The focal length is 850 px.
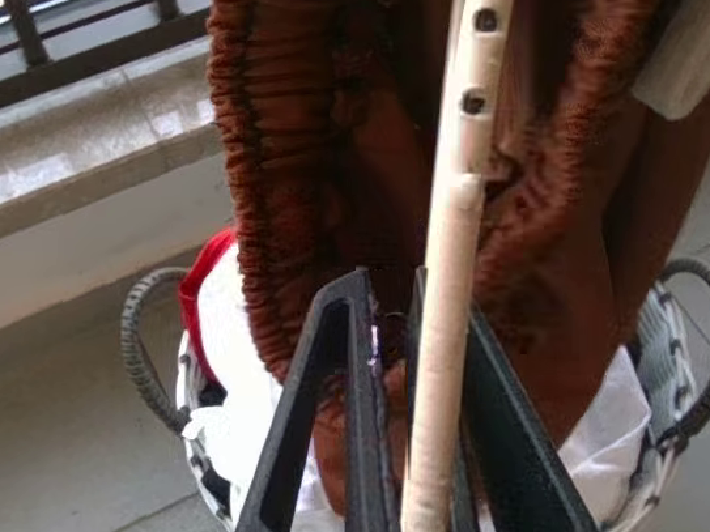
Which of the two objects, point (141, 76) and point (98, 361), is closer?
point (141, 76)

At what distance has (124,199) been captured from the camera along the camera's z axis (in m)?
0.844

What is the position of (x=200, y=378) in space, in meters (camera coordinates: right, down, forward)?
(-0.117, 0.085, 0.636)

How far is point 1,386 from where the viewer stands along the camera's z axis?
95.8cm

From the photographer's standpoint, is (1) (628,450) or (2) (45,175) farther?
(2) (45,175)

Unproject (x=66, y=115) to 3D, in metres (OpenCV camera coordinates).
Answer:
(-0.275, -0.142, 0.812)

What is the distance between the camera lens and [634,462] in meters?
0.579

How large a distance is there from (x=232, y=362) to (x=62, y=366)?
18.69 inches

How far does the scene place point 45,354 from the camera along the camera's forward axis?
0.981 metres

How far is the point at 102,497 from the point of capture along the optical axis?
35.60 inches

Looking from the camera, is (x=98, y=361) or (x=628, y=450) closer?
(x=628, y=450)

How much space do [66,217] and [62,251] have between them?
5.7 centimetres

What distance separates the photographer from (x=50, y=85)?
784mm

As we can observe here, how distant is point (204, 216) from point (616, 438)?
52.6 cm

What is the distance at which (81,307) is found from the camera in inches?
38.03

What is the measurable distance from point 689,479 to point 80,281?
71.1cm

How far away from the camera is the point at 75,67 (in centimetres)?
78.5

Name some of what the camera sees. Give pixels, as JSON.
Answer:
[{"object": "hanger", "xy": [450, 243]}]
